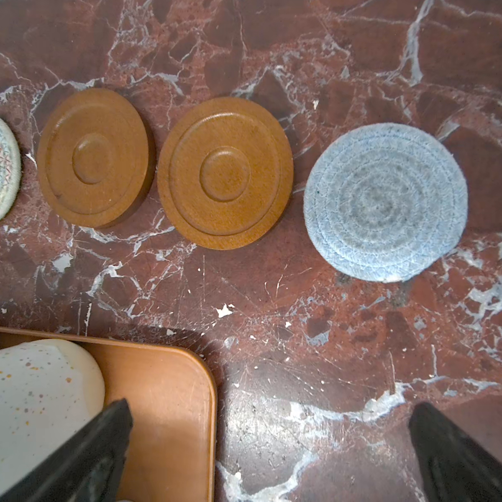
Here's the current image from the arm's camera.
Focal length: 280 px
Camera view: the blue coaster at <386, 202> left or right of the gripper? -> Right.
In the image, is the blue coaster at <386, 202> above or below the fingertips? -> Above.
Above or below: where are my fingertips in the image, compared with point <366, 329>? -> Below.
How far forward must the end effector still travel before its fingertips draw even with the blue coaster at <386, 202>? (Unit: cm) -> 13.0 centimeters.
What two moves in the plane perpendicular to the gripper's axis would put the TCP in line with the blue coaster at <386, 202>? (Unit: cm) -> Right 8.7 centimeters and up 2.8 centimeters.
